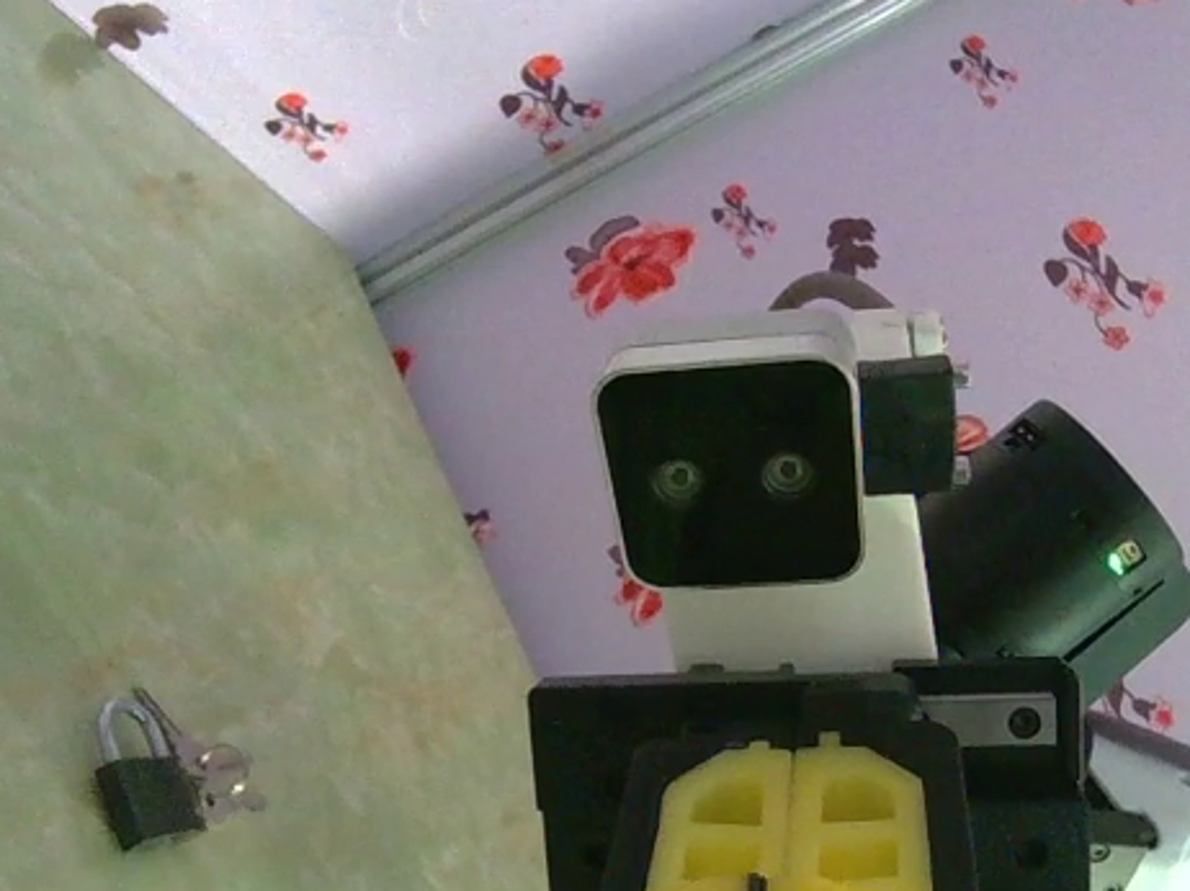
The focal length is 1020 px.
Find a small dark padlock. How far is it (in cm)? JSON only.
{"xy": [148, 797], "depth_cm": 32.0}
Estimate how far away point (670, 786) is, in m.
0.15
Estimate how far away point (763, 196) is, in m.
0.88
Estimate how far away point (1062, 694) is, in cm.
18.5
